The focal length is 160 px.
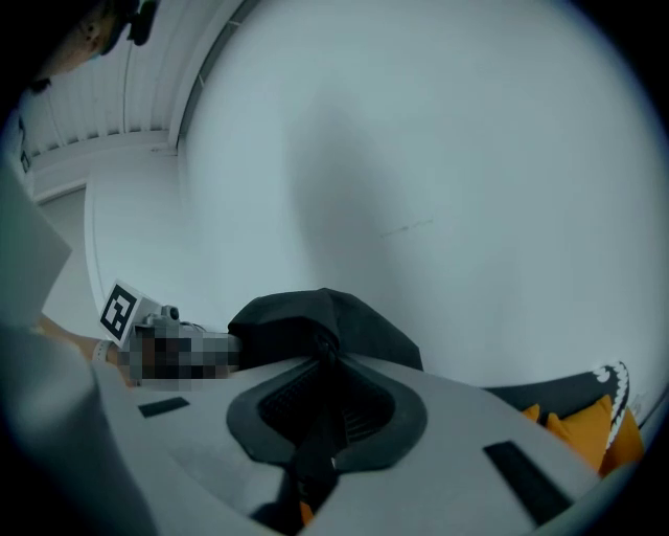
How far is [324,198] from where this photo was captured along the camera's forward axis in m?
0.340

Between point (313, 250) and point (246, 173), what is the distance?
0.401m

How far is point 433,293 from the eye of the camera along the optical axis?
269mm

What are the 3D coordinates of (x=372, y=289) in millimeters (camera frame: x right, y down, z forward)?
(82, 46, 343)

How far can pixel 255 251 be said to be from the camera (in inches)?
21.96

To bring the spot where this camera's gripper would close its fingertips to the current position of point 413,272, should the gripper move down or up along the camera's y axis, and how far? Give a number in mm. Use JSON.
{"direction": "up", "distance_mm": 45}

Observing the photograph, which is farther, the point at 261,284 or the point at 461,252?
the point at 261,284

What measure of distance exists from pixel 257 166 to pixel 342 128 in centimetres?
31.8

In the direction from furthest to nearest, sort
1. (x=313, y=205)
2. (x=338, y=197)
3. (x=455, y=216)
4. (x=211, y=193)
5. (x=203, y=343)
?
(x=211, y=193) > (x=313, y=205) > (x=338, y=197) > (x=455, y=216) > (x=203, y=343)

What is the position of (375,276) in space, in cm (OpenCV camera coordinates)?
(8.6, 1.8, 32.9)

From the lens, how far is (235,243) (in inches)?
24.88

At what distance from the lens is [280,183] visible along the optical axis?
397 mm

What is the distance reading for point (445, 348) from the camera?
0.915ft

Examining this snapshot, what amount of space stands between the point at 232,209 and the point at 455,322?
32.68 inches

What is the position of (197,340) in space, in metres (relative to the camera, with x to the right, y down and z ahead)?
(-0.141, 0.073, 0.122)

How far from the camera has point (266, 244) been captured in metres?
0.509

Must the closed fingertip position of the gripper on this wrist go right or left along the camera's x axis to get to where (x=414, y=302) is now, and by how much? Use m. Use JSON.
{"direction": "right", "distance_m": 0.166}

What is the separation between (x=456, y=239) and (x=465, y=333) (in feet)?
0.616

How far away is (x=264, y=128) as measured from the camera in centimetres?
36.8

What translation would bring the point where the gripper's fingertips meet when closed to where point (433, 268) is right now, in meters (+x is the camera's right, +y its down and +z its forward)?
(0.183, -0.053, 0.151)

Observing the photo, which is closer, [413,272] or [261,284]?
[413,272]

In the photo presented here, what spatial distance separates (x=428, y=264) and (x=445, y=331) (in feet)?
0.484

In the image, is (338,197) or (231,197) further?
(231,197)

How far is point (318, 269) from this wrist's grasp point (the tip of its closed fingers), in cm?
31.3

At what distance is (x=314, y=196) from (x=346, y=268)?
187 millimetres

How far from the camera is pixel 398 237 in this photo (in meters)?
0.278

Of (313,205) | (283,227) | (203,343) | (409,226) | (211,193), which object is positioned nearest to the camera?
(203,343)
